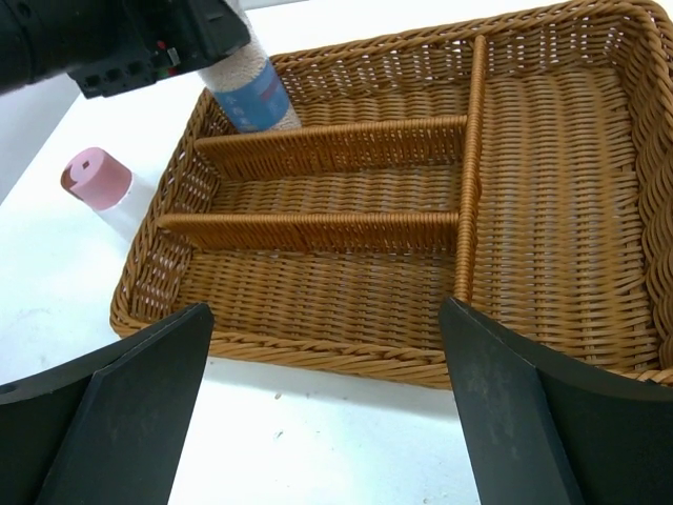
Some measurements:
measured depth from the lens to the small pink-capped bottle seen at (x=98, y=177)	13.5 in
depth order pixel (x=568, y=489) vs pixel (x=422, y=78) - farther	pixel (x=422, y=78)
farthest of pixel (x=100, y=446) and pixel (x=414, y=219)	pixel (x=414, y=219)
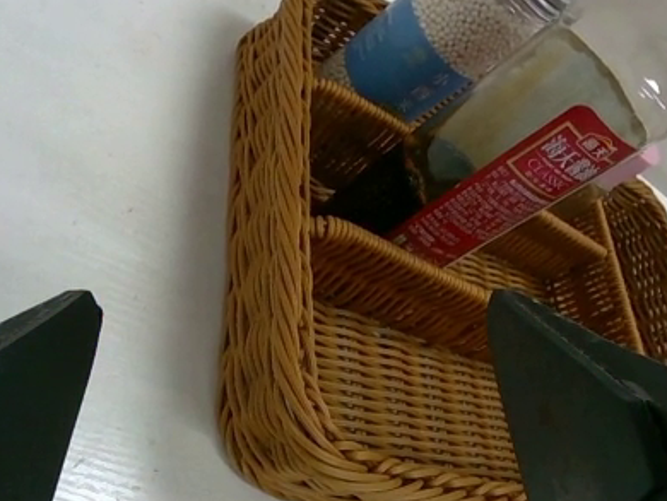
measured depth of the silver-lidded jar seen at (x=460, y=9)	12.4 in
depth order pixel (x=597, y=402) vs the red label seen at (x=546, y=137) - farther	the red label seen at (x=546, y=137)
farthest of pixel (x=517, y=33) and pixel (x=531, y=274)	pixel (x=531, y=274)
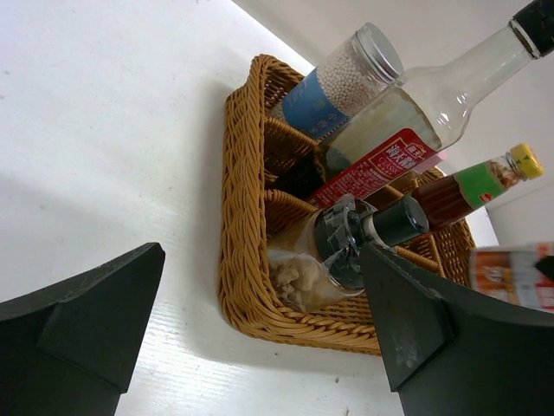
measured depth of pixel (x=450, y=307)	3.0 in
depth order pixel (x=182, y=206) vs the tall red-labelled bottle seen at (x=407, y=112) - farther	pixel (x=182, y=206)
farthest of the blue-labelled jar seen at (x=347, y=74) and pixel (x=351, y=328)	the blue-labelled jar seen at (x=347, y=74)
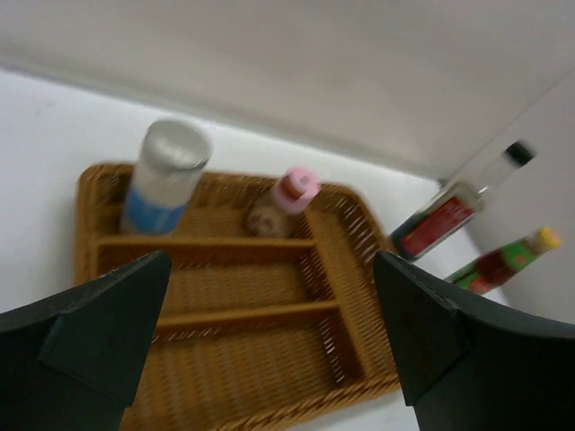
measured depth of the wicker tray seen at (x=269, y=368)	14.6 in
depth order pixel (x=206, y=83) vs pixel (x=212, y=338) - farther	pixel (x=206, y=83)
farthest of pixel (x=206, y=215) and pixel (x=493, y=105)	pixel (x=493, y=105)
